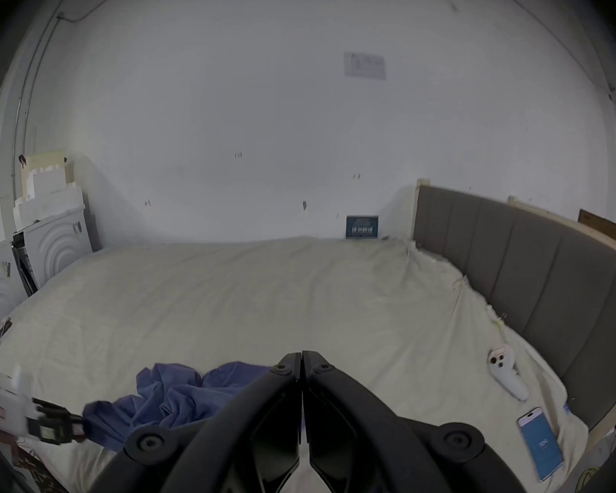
Hey, which is nearer the camera, pixel (293, 346) or pixel (405, 155)?
Pixel (293, 346).
Please determine whether pixel (272, 308) is closer to the camera than pixel (180, 228). Yes or no?
Yes.
camera to pixel (435, 382) distance pls
Approximately 11.6 inches.
Kindly provide the distance between pixel (371, 162) and pixel (405, 155).
I get 7.9 inches.
How much is the distance from pixel (272, 308) to pixel (293, 346)?
Looks like 5.8 inches.
Looking at this photo, is pixel (481, 309) farther from the camera than pixel (371, 162)? Yes or no?
No.
Can you measure pixel (481, 309) to pixel (180, 228)?
Estimated: 57.1 inches.
